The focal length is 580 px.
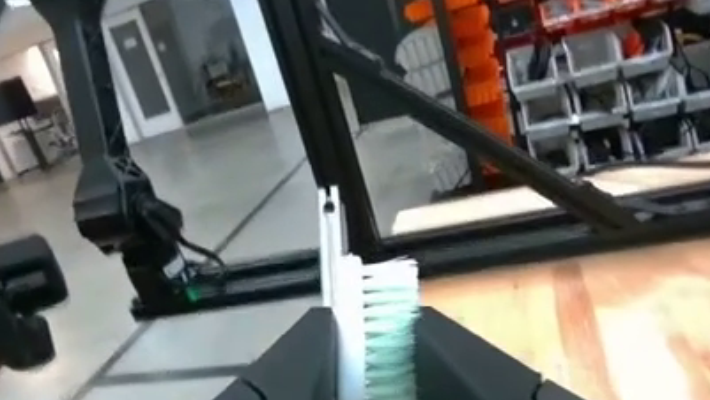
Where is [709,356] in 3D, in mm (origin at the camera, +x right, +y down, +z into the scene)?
(211, 94, 352)

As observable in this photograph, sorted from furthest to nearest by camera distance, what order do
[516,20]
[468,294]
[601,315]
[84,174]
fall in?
[516,20]
[84,174]
[468,294]
[601,315]

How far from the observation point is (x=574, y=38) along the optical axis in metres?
1.989

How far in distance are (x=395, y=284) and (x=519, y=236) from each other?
1.473 feet

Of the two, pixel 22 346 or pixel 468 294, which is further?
pixel 468 294

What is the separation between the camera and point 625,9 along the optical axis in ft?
6.209

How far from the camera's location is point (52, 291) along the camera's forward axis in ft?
1.211

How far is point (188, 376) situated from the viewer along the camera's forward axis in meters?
2.023

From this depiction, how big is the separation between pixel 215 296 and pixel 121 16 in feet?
17.285

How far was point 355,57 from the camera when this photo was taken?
0.477 meters

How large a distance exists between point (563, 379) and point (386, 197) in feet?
8.784

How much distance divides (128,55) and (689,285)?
5526 millimetres

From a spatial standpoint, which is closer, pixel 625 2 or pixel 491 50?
pixel 625 2

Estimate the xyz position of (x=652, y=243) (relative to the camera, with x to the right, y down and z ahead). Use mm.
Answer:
(241, 36, 483)

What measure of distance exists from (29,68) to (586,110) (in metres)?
4.509

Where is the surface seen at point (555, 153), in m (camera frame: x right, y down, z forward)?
(0.707, -0.164, 2.109)

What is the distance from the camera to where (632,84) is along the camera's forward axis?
77.02 inches

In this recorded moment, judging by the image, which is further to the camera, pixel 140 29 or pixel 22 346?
pixel 140 29

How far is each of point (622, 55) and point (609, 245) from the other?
1.658 meters

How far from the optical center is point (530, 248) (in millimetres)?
510

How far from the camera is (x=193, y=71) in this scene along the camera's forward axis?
17.347ft

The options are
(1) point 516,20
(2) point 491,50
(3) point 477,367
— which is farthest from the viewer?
(2) point 491,50

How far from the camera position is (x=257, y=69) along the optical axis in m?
5.250
